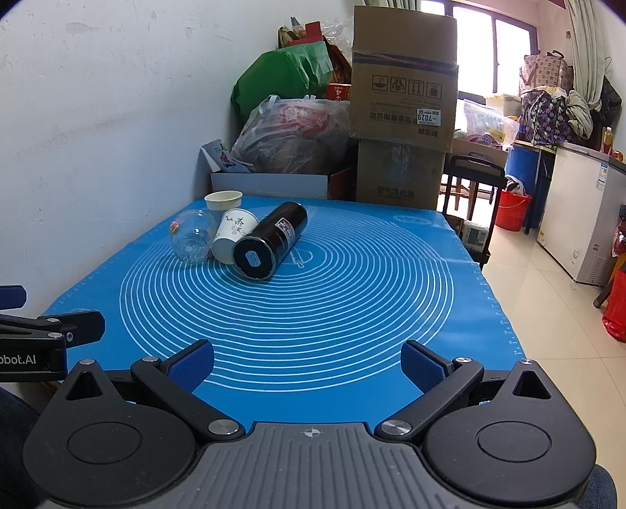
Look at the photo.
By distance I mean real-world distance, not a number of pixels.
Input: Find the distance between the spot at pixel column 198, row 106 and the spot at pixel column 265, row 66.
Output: 25.7 cm
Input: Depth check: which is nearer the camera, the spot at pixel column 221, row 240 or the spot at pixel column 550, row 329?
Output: the spot at pixel column 221, row 240
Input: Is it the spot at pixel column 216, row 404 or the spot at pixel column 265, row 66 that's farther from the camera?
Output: the spot at pixel column 265, row 66
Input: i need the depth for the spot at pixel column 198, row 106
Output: 68.4 cm
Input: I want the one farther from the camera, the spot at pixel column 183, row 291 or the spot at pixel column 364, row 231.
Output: the spot at pixel column 364, row 231
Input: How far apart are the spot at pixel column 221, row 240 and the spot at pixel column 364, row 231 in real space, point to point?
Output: 28.5 cm
